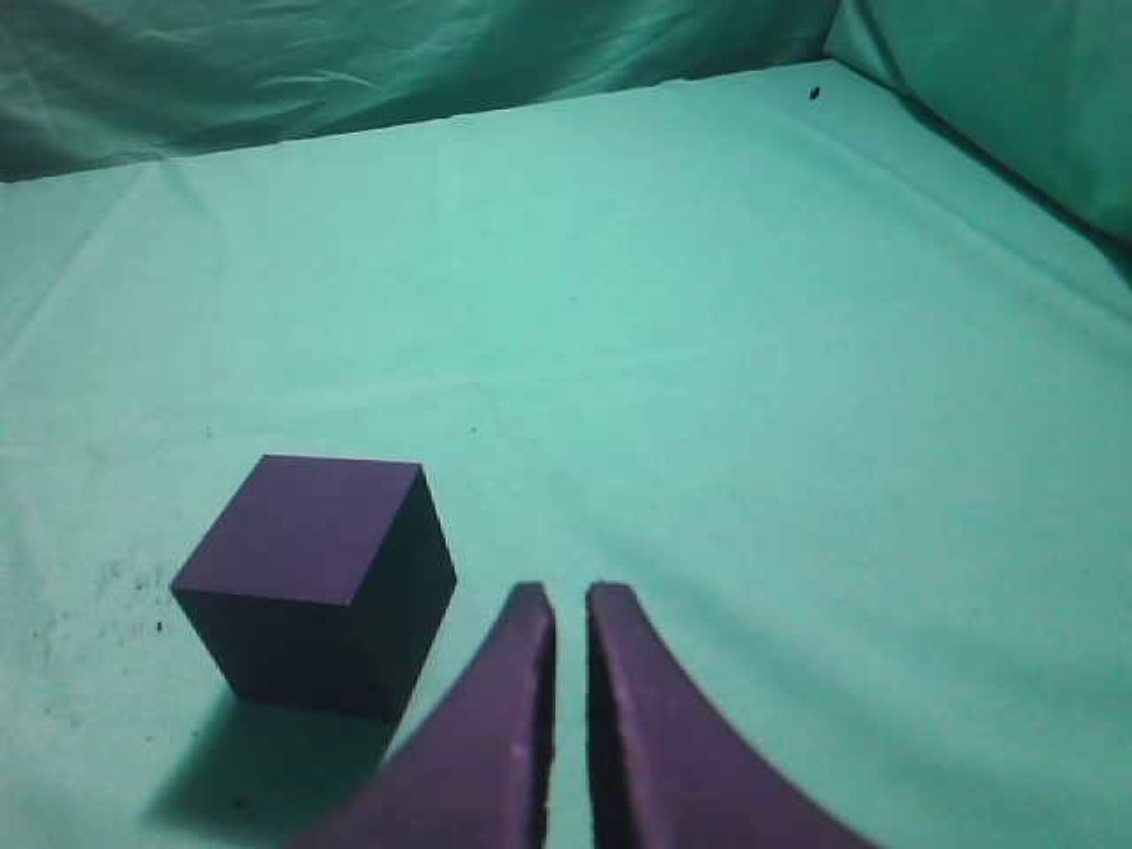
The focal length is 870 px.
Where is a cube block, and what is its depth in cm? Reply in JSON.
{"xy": [317, 586], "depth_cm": 22.7}
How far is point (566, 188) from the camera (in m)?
0.54
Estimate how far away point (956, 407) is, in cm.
33.7
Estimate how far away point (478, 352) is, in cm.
41.0
